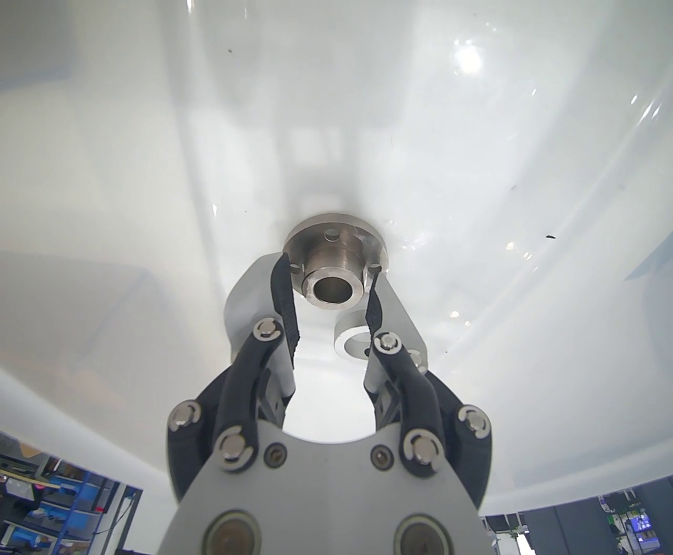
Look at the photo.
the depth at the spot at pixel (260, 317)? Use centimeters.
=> Around 9.2 cm.
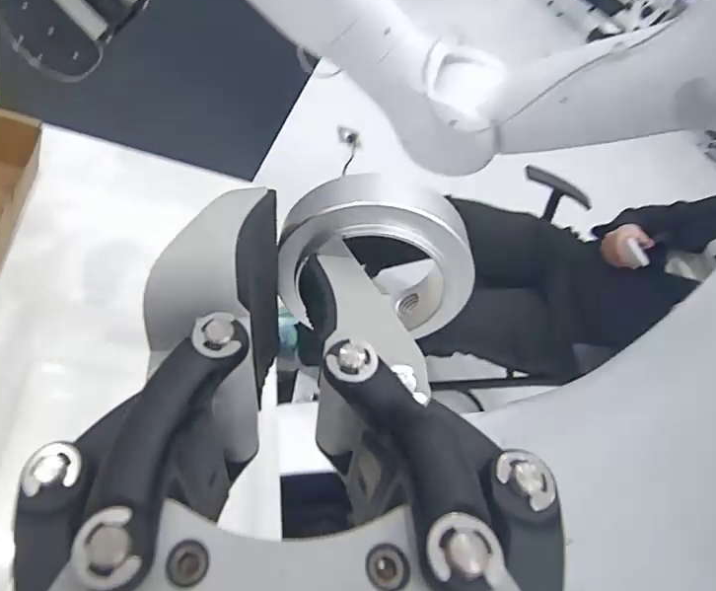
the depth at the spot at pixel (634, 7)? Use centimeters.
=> Around 521.7 cm.
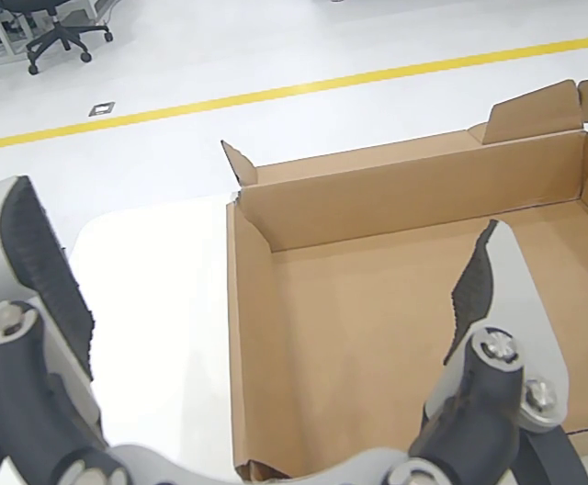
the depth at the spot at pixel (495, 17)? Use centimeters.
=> Around 234.7 cm.
